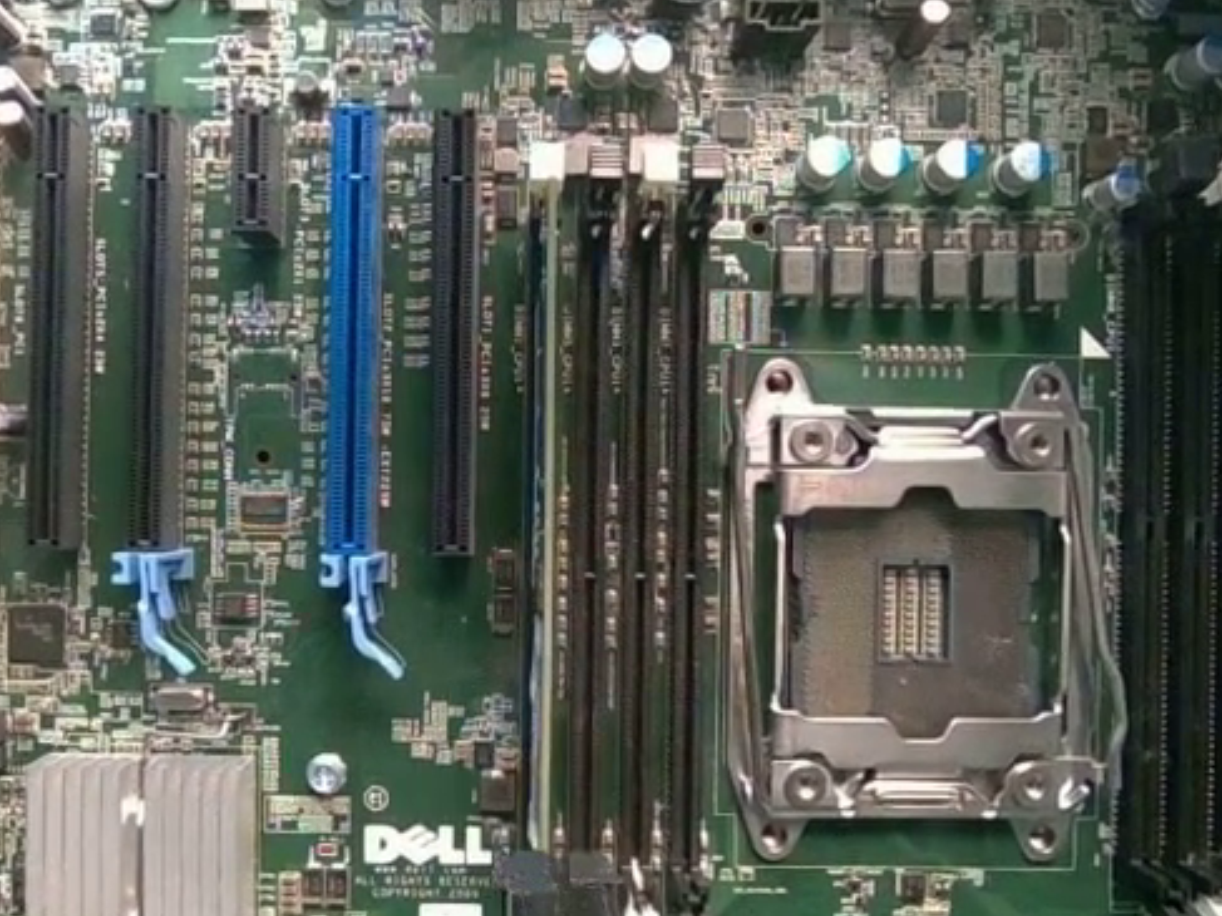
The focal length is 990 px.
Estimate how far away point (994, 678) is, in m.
0.205
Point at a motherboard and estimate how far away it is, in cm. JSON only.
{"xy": [447, 405], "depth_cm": 20.1}
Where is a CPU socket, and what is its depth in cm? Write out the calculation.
Pixel: (904, 673)
Endpoints: (911, 819), (918, 410)
Span in the image = √((918 - 911)² + (819 - 410)²) = 409 px
Real span ≈ 8.4 cm
Distance = focal length × real span / span in the image = 990 × 8.4 / 409 = 20.3 cm
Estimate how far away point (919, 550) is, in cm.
20.4
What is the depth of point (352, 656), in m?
0.207
